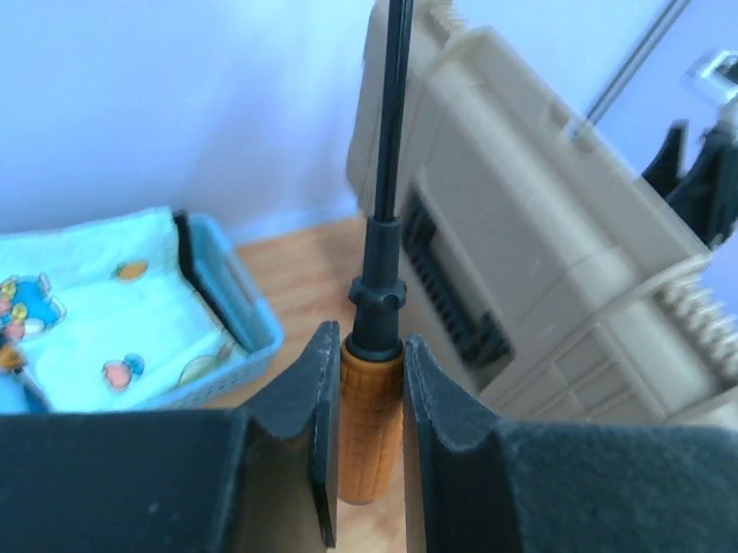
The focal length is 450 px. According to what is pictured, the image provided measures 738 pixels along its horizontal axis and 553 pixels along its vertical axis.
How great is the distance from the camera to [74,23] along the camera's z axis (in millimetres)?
365

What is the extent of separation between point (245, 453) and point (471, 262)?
30.0 centimetres

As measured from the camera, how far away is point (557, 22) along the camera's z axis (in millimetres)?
702

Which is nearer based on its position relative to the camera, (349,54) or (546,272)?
(546,272)

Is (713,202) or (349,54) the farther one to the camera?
(349,54)

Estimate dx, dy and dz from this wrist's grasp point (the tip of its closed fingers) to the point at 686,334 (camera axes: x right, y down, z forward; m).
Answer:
(0.141, 0.006, 0.052)

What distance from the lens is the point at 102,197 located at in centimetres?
50.0

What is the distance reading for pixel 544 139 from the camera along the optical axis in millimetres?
268

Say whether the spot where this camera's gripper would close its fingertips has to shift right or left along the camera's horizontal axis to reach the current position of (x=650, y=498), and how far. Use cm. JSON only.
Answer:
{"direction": "right", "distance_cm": 1.9}

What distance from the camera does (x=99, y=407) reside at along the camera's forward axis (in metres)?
0.444

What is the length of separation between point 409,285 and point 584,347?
0.664ft

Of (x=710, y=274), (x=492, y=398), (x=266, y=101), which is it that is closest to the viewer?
(x=492, y=398)

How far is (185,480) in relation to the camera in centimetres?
3.1

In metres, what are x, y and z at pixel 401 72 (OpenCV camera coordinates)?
(0.006, -0.048, 0.104)

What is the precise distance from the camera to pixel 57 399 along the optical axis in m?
0.438

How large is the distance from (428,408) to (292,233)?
0.641 m

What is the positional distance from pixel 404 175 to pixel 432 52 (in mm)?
97

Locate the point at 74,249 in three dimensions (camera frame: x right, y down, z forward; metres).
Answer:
(-0.312, -0.032, 0.461)

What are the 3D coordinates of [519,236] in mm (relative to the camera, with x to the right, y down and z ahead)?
(86, -26, 269)

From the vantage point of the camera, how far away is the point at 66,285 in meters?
0.478

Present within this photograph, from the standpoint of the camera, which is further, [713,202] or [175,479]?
[713,202]

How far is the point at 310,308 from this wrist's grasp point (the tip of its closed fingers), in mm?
490

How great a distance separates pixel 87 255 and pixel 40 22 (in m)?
0.217

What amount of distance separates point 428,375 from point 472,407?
0.076ft

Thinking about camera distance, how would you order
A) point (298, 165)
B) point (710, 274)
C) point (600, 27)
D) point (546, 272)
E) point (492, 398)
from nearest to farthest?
point (546, 272), point (492, 398), point (298, 165), point (600, 27), point (710, 274)

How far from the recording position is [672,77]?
2.840 feet

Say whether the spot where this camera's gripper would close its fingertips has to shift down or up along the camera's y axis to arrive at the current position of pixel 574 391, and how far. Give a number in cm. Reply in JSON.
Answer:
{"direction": "down", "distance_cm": 4.5}
